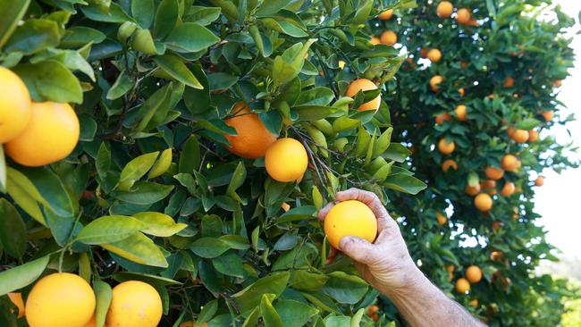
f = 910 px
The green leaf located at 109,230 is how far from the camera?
1.145 meters
